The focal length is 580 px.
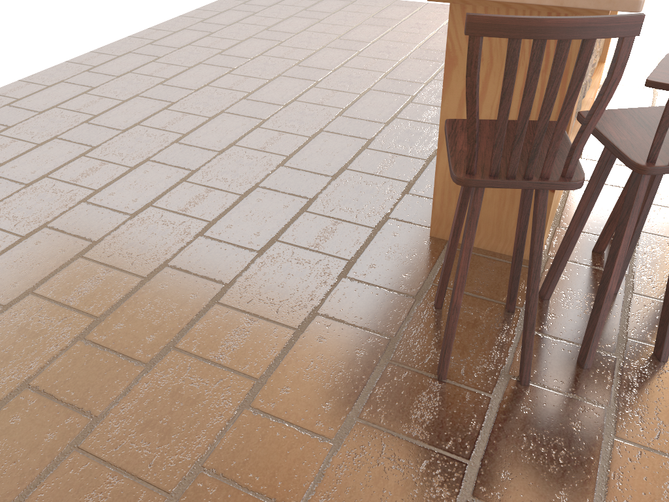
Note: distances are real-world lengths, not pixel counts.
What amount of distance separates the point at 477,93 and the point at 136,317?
173 cm

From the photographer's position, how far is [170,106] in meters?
4.37

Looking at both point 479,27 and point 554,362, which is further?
point 554,362

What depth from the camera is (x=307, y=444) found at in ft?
6.45

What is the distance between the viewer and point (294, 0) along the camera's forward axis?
270 inches

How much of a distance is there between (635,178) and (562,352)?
2.49 ft

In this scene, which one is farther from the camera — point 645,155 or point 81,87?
point 81,87

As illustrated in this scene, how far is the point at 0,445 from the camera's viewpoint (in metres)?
2.00

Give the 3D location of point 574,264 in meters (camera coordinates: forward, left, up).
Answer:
(2.71, -1.12, -0.06)

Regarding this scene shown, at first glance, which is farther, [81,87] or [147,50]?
[147,50]

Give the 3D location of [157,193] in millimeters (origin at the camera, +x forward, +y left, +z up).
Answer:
(3341, 1023, 330)

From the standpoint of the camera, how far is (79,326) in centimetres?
247

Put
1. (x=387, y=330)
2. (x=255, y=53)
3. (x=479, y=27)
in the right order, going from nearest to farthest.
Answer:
(x=479, y=27) < (x=387, y=330) < (x=255, y=53)

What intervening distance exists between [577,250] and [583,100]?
1417mm

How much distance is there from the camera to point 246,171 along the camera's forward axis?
11.6ft

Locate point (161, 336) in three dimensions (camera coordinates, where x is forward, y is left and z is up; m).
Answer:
(2.41, 0.72, -0.35)

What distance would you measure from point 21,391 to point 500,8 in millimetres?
2323

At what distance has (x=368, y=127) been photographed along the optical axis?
3.98 meters

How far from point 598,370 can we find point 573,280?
54cm

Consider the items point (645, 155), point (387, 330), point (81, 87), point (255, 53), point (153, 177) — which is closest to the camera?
point (645, 155)

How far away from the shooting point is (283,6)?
6653 millimetres

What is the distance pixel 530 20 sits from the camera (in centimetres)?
135

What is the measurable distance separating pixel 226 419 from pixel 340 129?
7.98ft
